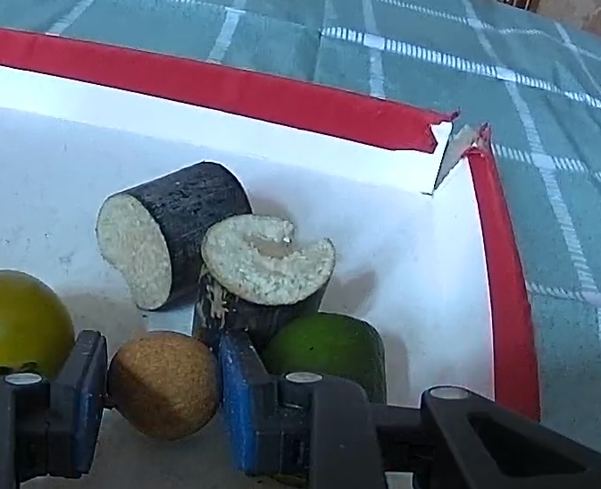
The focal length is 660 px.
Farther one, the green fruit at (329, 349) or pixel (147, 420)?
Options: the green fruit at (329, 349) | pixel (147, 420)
the green fruit at (329, 349)

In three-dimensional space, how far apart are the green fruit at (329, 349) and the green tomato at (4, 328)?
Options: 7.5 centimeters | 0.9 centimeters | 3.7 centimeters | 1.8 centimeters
7.5 centimeters

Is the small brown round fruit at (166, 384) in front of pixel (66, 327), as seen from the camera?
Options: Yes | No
Yes

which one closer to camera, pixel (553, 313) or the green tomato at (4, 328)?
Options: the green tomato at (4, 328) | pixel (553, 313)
the green tomato at (4, 328)

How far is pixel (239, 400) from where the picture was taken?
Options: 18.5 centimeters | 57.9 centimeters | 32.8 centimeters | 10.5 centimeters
10.5 centimeters

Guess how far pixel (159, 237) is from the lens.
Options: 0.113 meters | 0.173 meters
0.173 meters

